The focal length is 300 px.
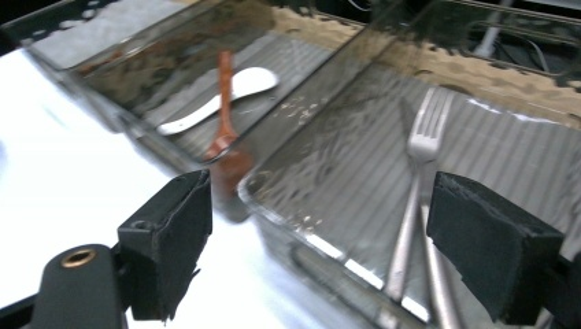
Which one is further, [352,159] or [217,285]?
[352,159]

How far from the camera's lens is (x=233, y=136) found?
261 mm

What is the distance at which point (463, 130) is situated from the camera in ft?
0.85

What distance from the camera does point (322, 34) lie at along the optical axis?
36.7cm

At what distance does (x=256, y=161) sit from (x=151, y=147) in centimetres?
9.8

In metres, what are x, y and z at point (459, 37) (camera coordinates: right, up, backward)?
(0.159, 0.119, -0.278)

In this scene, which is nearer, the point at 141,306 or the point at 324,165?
the point at 141,306

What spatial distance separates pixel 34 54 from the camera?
0.29 metres

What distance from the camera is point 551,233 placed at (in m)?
0.06

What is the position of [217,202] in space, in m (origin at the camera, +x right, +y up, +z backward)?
(-0.051, -0.027, -0.210)

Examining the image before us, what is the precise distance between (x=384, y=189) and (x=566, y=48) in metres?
0.18

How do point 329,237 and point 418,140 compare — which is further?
point 418,140

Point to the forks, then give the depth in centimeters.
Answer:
[414, 199], 22.3 centimeters

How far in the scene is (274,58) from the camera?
0.36m

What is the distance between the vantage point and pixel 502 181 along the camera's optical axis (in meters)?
0.23

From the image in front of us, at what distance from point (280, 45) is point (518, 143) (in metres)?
0.28

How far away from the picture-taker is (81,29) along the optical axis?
14.38 inches

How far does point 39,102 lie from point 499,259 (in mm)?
465
